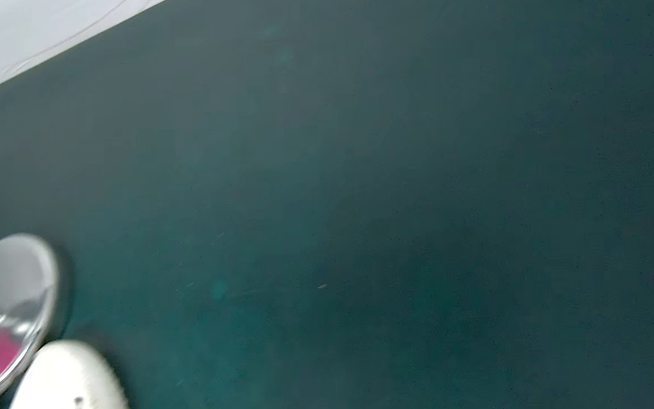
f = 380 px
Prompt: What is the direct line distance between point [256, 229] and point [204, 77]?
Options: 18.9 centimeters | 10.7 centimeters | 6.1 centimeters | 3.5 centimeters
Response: 18.9 centimeters

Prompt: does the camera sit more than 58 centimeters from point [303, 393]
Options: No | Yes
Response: No

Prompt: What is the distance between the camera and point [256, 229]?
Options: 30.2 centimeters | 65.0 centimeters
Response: 30.2 centimeters

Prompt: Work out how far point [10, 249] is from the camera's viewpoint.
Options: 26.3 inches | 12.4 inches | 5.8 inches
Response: 12.4 inches

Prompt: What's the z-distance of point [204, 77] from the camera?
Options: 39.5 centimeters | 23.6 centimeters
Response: 39.5 centimeters

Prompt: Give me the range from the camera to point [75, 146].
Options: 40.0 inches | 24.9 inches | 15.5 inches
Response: 15.5 inches

